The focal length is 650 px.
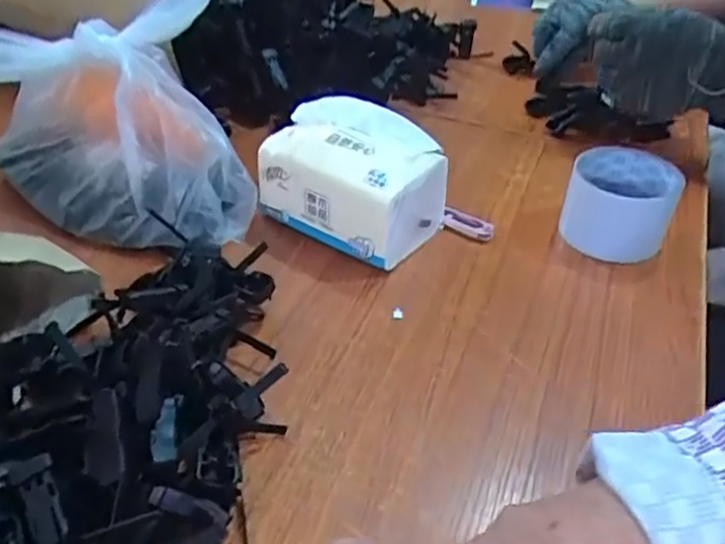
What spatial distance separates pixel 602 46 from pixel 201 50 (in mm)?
406

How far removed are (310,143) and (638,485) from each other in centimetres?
33.9

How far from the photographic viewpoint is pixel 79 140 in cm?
53.6

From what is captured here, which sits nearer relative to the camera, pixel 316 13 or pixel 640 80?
pixel 640 80

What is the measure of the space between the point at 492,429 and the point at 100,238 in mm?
336

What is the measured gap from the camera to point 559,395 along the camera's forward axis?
0.419m

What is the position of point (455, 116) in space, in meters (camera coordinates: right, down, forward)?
(0.103, -0.173, 0.716)

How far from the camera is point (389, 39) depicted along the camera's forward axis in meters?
0.770

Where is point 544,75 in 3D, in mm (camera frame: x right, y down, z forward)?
(223, -240, 789)

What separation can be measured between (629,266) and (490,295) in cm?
12.8

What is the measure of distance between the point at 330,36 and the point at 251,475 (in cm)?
56.0

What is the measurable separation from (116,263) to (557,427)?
0.349 metres

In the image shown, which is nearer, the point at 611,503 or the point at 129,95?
the point at 611,503

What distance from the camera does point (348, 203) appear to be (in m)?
0.482

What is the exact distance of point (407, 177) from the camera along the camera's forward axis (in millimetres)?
474

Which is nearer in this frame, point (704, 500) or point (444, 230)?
point (704, 500)

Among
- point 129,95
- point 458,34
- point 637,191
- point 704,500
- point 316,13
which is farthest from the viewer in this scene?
point 458,34

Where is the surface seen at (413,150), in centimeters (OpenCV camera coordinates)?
(3.9, -9.3, 49.6)

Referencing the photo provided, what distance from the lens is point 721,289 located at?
646 millimetres

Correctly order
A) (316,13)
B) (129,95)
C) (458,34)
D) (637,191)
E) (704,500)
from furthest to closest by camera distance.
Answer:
1. (458,34)
2. (316,13)
3. (637,191)
4. (129,95)
5. (704,500)

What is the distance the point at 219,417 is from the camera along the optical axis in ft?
1.145

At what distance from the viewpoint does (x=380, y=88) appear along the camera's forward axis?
0.754 metres

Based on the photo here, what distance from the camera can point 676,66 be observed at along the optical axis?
57.6cm
